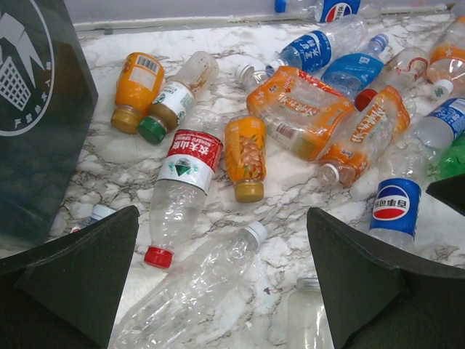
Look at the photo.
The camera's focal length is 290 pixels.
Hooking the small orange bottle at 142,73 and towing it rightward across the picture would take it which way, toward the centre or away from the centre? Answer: Toward the centre
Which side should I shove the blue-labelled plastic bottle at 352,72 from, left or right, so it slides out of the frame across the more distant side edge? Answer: Right
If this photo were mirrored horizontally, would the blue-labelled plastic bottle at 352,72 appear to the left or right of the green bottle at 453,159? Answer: Right
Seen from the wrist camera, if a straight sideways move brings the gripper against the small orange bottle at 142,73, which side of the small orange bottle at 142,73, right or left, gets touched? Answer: Right
